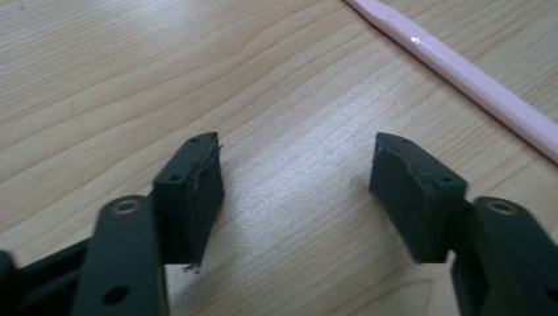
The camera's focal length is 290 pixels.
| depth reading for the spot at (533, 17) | 5.9 inches. |
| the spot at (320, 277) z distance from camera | 3.8 inches. |
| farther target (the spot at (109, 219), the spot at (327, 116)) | The spot at (327, 116). |
